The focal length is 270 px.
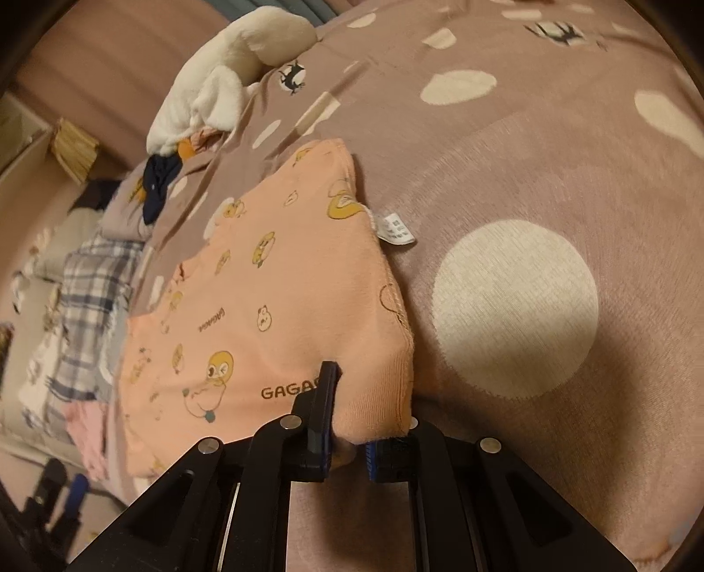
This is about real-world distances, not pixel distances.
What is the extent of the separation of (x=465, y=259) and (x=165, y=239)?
0.55 meters

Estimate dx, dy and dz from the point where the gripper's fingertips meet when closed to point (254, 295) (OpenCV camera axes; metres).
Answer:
(-0.053, -0.041, 0.010)

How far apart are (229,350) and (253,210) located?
11.7 cm

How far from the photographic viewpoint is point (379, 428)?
0.07 m

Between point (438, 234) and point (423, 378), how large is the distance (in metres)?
0.06

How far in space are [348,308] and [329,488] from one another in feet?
0.24

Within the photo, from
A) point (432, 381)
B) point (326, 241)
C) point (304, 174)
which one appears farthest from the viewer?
point (304, 174)

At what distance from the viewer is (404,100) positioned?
0.17 m

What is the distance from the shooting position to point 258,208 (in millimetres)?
190

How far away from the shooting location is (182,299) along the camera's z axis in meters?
0.22

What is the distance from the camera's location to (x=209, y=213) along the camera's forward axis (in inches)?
13.37

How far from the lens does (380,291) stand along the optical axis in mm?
97

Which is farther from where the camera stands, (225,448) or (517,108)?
(517,108)

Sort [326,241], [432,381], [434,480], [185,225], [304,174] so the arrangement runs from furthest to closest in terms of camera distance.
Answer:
[185,225] → [304,174] → [326,241] → [432,381] → [434,480]

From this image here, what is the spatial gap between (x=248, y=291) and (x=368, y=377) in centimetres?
9.4

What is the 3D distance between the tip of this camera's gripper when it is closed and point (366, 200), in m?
0.09

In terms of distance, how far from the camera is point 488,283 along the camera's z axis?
87 mm

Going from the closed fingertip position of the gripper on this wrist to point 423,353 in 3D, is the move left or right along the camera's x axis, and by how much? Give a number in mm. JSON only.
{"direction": "right", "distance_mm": 24}

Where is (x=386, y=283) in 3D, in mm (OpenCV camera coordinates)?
(13, -7, 99)

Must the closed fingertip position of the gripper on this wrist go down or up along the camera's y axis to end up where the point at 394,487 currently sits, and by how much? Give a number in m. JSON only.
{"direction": "down", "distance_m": 0.028}

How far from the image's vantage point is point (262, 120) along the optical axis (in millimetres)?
406

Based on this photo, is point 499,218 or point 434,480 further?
point 499,218

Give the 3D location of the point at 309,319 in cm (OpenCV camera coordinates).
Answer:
(-1.7, 0.7, 11.0)

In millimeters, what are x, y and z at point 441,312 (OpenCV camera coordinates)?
(33, 3, 94)

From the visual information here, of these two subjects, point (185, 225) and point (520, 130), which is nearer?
point (520, 130)

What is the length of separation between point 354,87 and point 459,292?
0.946ft

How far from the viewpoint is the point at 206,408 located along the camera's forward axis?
12.6 cm
